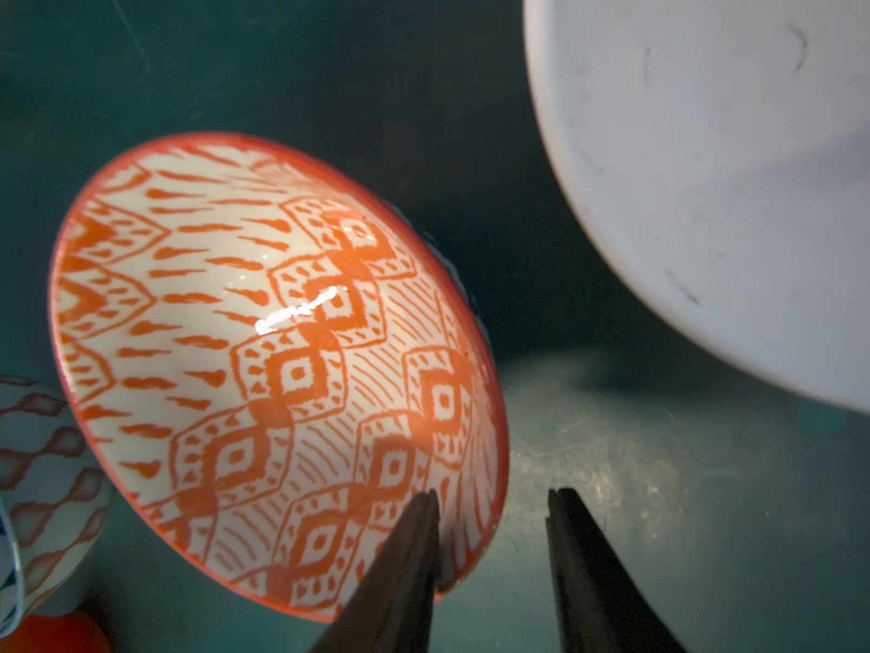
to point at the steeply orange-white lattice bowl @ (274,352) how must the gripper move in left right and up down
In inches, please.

It needs 3.0 in to the left and 0.8 in up.

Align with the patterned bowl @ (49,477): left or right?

Left, no doubt.

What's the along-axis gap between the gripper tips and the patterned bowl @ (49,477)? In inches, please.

1.9 in.

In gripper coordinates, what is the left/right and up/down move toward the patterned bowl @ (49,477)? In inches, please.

The sideways and vertical offset from the gripper's axis to the patterned bowl @ (49,477) is 7.6 in to the left and 1.6 in down.

